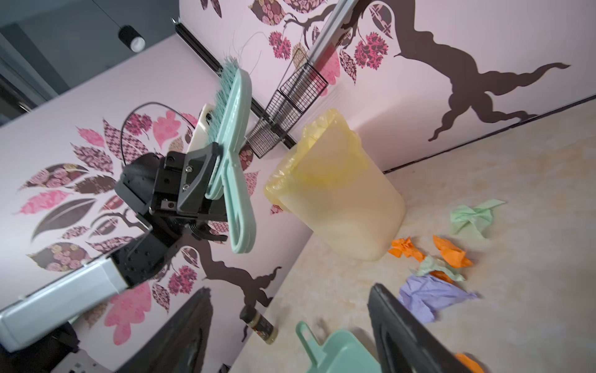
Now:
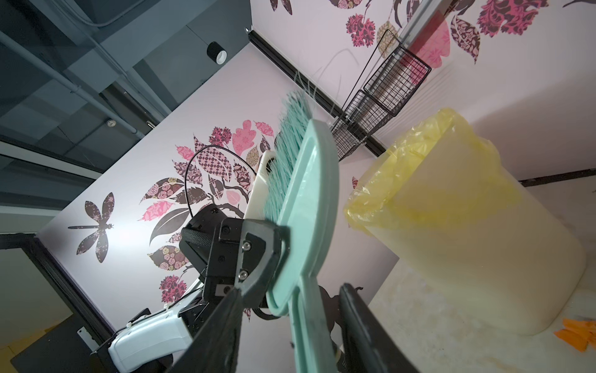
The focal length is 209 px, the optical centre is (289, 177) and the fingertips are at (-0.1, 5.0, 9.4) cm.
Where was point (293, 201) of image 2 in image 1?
[226, 125]
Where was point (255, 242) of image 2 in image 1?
[196, 165]
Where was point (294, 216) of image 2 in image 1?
[227, 134]
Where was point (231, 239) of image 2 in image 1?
[175, 167]
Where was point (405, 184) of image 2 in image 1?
[304, 157]
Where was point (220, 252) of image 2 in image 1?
[165, 176]
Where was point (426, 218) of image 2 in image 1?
[316, 180]
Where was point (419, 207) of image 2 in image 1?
[312, 172]
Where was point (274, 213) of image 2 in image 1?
[213, 139]
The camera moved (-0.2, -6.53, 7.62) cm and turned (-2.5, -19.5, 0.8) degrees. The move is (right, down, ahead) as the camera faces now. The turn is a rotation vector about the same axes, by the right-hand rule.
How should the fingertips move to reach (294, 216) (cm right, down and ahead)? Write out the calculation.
In image 1: (227, 134)
Lens distortion: small, but non-square pixels can throw off triangulation
Estimated depth ≈ 12.1 cm
Right of the camera ≈ 0.3 cm
Down from the camera ≈ 2.1 cm
From the fingertips = (right, down, depth) - fingertips = (0.3, 2.1, 12.1) - (-0.1, 5.0, 9.4) = (0.4, -2.9, 2.7) cm
Would the fingertips close on that exact spot? no
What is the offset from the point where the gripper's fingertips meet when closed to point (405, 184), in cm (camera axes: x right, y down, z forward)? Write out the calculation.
In image 1: (304, 157)
Lens distortion: small
Corrected for the turn = (304, 157) rotated by (2.5, 19.5, -0.8) degrees = (380, 145)
Shift in y = 145 - 184 = -39 px
Pixels from centre = 145 - 177 = -32 px
Depth = (focal length · move down - pixels from centre · move ahead) / shift = (209 · (-6.53) - (-32) · 7.62) / (-39) = (-1364.77 - (-243.84)) / (-39) = -1120.93 / (-39) = 28.7 cm
Right of the camera = (x - centre x) · depth / focal length = (405 - 289) · 28.7 / 209 = 15.9 cm
Down from the camera = (y - centre y) · depth / focal length = (184 - 177) · 28.7 / 209 = 1.0 cm
From the fingertips = (right, down, depth) - fingertips = (15.9, 1.0, 28.7) - (-0.1, 5.0, 9.4) = (16.0, -4.0, 19.3) cm
Would the fingertips close on that exact spot? no
